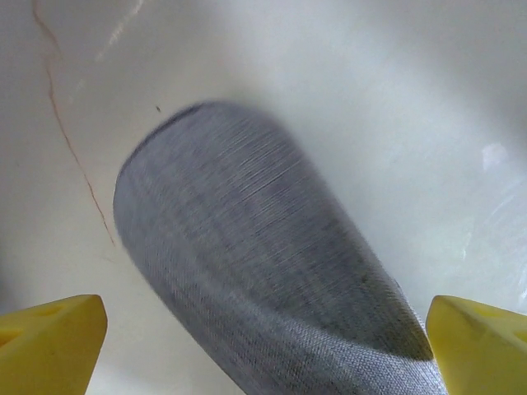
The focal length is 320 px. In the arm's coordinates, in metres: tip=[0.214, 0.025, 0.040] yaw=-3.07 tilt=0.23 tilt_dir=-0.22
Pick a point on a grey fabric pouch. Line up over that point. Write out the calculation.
Grey fabric pouch: at (248, 272)
Where the gripper would land: (280, 270)
Gap right in the image ≈ -0.012 m
Gap up in the image ≈ -0.002 m
Image right, in the arm's axes = (cos(yaw), sin(yaw)) = (cos(-3.07), sin(-3.07)) = (-0.997, -0.072)
Image up, in the arm's axes = (-sin(yaw), cos(yaw)) = (0.072, -0.997)
Move = gap right × image right + gap up × image up = -0.012 × (-0.997, -0.072) + (-0.002) × (0.072, -0.997) = (0.012, 0.003) m
New position = tip + move = (0.214, 0.025) + (0.012, 0.003) = (0.226, 0.028) m
Distance to move = √(0.012² + 0.003²) = 0.012 m
Lined up already (within 0.02 m)? 0.012 < 0.02, so yes
